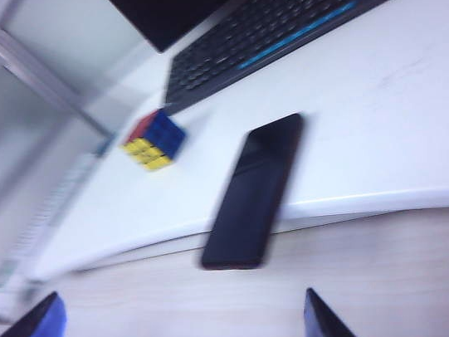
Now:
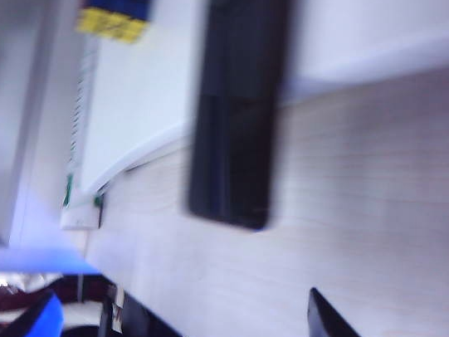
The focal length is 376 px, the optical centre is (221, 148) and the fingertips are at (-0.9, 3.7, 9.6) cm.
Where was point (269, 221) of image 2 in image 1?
[262, 264]
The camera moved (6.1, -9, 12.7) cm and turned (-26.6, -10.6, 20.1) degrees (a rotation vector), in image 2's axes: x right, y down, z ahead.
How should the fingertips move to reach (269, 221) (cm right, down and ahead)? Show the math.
Match in image 1: (262, 264)
Lens distortion: small
Without the rotation = (262, 264) rotated by (26.6, 10.6, -20.1) degrees = (340, 55)
Disparity in y = 55 - 221 = -166 px
Pixels from centre = 55 - 148 = -93 px
Depth = (focal length · move down - pixels from centre · move ahead) / disparity = (376 · (-9) - (-93) · 12.7) / (-166) = (-3384 - (-1181.1)) / (-166) = -2202.9 / (-166) = 13.3 cm
Right of the camera = (x - centre x) · depth / focal length = (269 - 221) · 13.3 / 376 = 1.7 cm
Down from the camera = (y - centre y) · depth / focal length = (221 - 148) · 13.3 / 376 = 2.6 cm
From the fingertips = (right, down, depth) - fingertips = (1.7, 2.6, 13.3) - (-0.9, 3.7, 9.6) = (2.6, -1.1, 3.7) cm
Between the fingers? no
